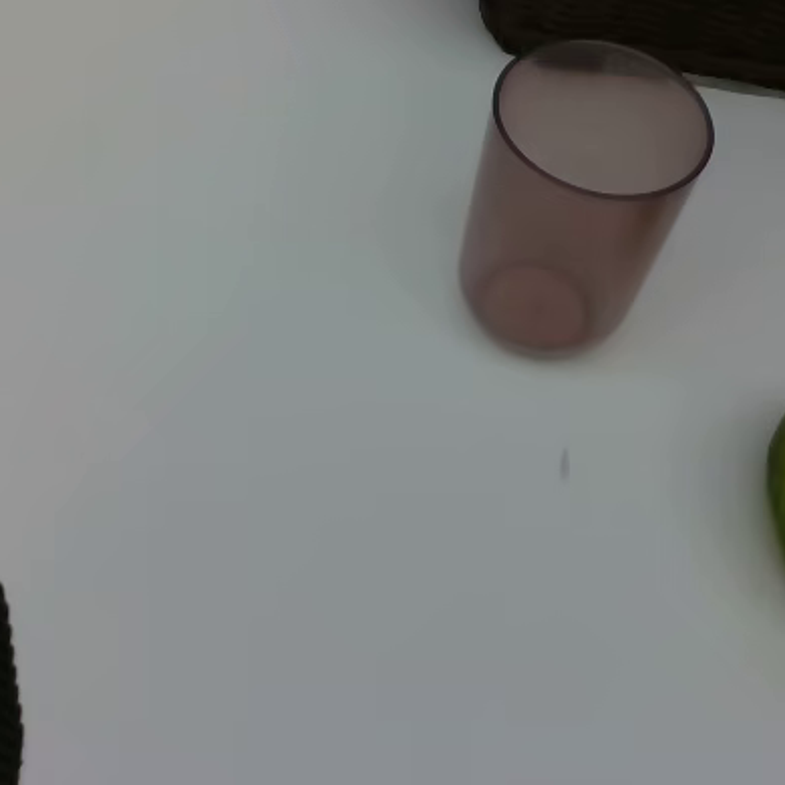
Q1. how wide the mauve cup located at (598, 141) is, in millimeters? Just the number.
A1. 61

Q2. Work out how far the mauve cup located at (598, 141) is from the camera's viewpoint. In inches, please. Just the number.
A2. 15.9

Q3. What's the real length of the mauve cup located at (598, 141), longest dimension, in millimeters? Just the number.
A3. 107

